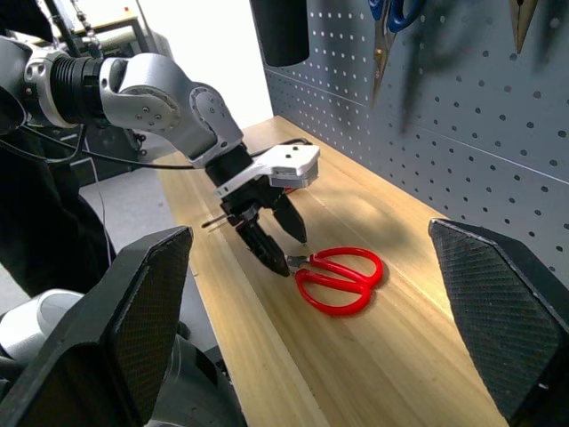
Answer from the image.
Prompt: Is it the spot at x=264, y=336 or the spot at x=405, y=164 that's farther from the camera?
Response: The farther one is the spot at x=405, y=164.

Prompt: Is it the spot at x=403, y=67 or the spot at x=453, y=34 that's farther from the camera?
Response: The farther one is the spot at x=403, y=67.

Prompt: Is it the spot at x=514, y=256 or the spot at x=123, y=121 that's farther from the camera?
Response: The farther one is the spot at x=123, y=121.

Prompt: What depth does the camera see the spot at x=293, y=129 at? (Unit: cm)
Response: That's 71.3 cm.

